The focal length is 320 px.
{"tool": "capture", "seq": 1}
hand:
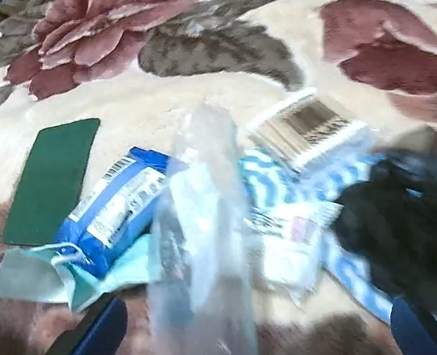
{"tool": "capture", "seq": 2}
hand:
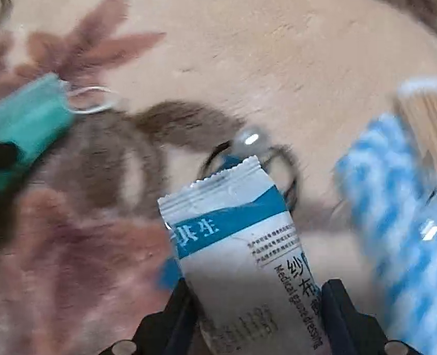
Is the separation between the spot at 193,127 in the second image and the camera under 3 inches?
no
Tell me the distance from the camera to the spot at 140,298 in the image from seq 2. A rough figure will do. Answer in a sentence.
Seen from the camera, the spot at 140,298 in the image from seq 2 lies at a depth of 6 inches.
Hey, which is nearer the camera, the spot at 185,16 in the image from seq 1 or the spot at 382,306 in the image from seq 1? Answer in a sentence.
Measured from the camera, the closer of the spot at 185,16 in the image from seq 1 and the spot at 382,306 in the image from seq 1 is the spot at 382,306 in the image from seq 1.
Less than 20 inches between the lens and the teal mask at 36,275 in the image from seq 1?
yes
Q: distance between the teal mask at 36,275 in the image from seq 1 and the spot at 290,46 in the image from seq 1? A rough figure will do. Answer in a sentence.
The distance separating the teal mask at 36,275 in the image from seq 1 and the spot at 290,46 in the image from seq 1 is roughly 14 inches.
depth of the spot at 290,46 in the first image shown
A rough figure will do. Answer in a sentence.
The spot at 290,46 in the first image shown appears at a camera distance of 14 inches.
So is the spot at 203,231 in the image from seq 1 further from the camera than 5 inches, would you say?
yes
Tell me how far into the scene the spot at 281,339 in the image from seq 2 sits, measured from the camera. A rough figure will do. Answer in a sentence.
Relative to the camera, the spot at 281,339 in the image from seq 2 sits at a depth of 4 inches.
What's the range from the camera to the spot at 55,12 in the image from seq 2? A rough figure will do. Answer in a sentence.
The spot at 55,12 in the image from seq 2 has a depth from the camera of 12 inches.
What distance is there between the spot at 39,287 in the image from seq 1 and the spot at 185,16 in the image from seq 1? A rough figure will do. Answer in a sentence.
Measured point to point, the spot at 39,287 in the image from seq 1 and the spot at 185,16 in the image from seq 1 are 18 inches apart.
